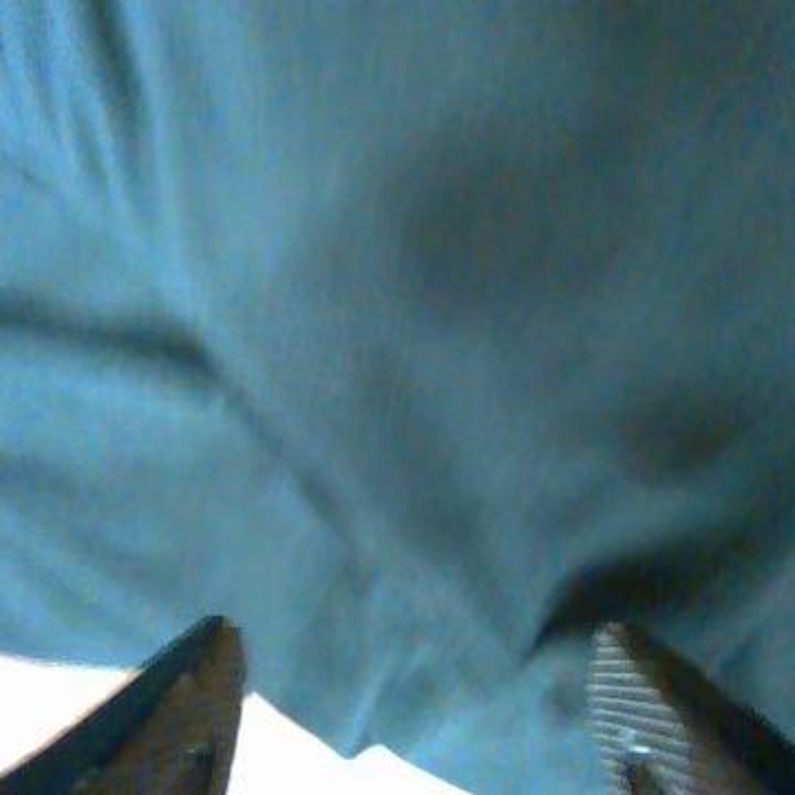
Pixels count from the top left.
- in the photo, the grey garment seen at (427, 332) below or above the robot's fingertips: above
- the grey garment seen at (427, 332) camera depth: 17 cm
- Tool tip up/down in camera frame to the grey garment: up
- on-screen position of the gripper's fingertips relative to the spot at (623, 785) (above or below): above
